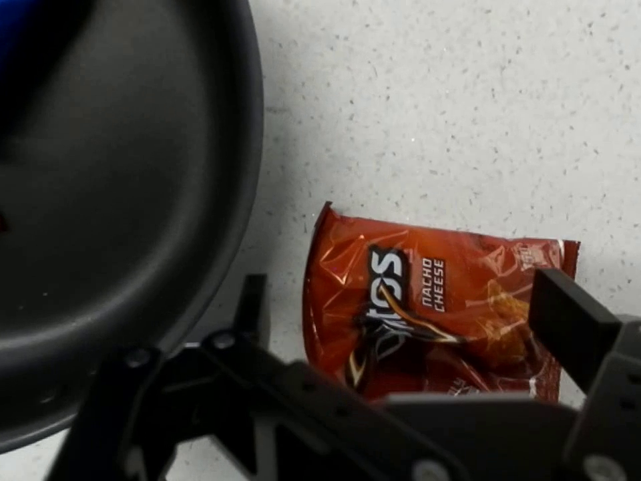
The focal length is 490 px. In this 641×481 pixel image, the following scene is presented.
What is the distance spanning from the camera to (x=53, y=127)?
22.5 centimetres

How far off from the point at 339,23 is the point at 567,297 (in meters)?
0.17

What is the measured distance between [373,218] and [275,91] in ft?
0.27

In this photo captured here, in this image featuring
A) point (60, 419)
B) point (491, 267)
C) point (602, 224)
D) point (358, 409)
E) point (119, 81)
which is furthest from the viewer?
point (602, 224)

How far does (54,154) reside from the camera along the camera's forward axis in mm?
227

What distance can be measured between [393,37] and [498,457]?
0.694 feet

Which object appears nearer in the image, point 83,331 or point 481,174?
point 83,331

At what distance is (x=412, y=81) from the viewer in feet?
0.81

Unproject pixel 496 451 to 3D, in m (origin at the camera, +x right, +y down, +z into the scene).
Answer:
(0.029, 0.035, 0.082)

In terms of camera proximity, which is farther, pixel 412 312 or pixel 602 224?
pixel 602 224

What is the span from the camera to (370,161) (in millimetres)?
254

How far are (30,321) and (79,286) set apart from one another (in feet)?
0.10

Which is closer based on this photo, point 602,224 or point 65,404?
point 65,404

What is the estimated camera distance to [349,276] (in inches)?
9.02

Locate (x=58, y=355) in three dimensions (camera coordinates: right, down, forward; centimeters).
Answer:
(-12.7, 5.6, 23.4)

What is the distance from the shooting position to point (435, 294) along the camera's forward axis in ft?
0.78

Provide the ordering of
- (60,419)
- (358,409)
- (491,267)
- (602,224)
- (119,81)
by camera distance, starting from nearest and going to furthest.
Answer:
(358,409) → (60,419) → (119,81) → (491,267) → (602,224)

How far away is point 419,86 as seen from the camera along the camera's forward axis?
0.818ft

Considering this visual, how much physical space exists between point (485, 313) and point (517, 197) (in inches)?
2.89

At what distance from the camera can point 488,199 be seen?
26.9 centimetres

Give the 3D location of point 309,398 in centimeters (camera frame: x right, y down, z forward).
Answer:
(-0.2, 2.8, 8.7)

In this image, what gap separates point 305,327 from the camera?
22.8 cm

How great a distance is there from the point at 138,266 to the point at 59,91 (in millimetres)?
89
